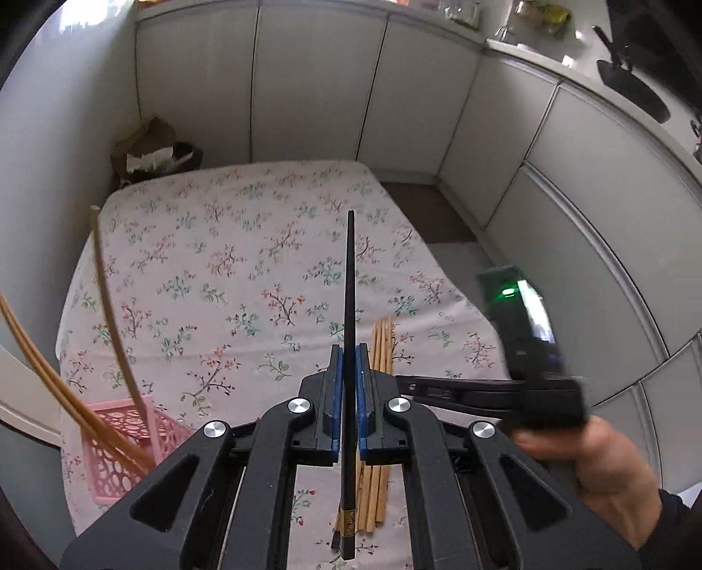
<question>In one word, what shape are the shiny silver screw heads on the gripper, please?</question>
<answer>Round</answer>
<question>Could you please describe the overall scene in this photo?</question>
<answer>A gripper is holding a slim dark stick above a table covered with a floral cloth, with several light brown sticks lying on it and more standing in a pink container. A hand on the right holds a black device with a green light. Pale cabinets line the background, and a dark pan is visible at the upper right.</answer>
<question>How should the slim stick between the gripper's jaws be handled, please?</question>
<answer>Gently, with a steady grip.</answer>
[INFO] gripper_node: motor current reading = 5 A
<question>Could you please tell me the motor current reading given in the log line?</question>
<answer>The motor current reading is 5 A.</answer>
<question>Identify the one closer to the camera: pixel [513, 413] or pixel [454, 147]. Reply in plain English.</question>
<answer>Pixel [513, 413], by the look of it.</answer>
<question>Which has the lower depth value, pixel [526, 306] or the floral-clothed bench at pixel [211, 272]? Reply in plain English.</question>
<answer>Pixel [526, 306], by the look of it.</answer>
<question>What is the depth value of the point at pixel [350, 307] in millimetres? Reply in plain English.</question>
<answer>That's 135 millimeters.</answer>
